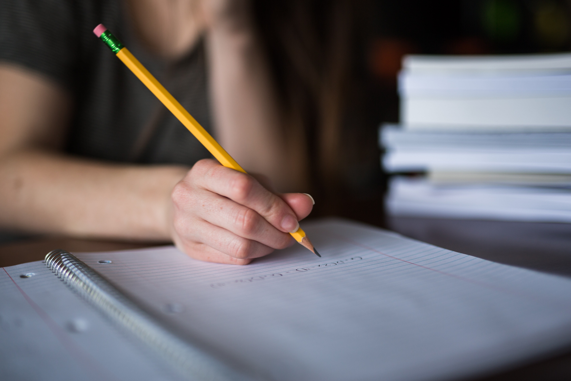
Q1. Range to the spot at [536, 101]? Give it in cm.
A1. 39.2 cm, roughly.

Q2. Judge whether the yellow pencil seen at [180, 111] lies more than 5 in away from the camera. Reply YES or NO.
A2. YES

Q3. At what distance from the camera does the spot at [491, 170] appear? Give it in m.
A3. I'd say 0.415 m.

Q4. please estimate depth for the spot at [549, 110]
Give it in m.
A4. The camera is 0.388 m from the spot at [549, 110].

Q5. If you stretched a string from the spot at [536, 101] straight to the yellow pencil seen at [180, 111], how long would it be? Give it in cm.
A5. They're about 24.9 cm apart.

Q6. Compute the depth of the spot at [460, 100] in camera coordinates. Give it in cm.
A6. The depth is 41.8 cm.

